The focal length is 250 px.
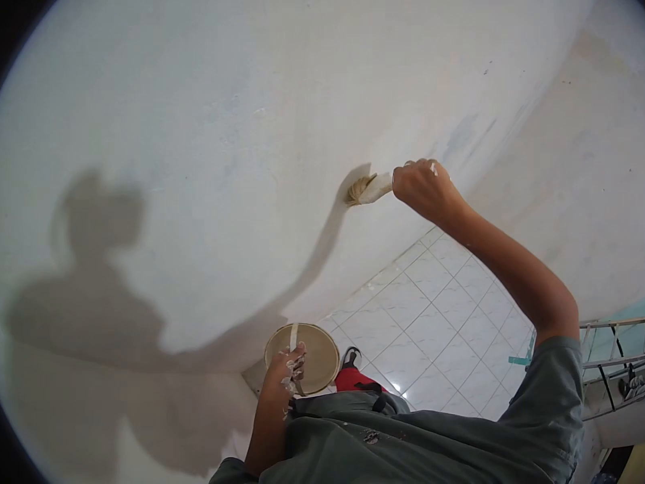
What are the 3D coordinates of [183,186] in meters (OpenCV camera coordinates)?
(-0.129, -0.051, 0.199)

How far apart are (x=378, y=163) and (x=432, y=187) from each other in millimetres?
161

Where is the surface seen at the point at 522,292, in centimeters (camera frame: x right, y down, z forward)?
(27.5, 6.9, 25.5)

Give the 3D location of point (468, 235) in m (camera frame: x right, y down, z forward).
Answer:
(0.189, -0.009, 0.283)

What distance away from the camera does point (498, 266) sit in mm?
269

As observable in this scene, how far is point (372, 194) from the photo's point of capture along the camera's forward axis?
1.327 feet

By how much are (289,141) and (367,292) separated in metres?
1.444

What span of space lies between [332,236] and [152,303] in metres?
0.395

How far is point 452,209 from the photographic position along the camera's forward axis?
28.9 centimetres

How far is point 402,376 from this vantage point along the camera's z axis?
1.332 meters

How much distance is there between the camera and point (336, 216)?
489 millimetres

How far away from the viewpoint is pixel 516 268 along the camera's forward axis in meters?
0.256

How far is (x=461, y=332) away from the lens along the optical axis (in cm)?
150.5

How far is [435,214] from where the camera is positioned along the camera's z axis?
310 millimetres

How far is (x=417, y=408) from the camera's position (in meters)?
1.273
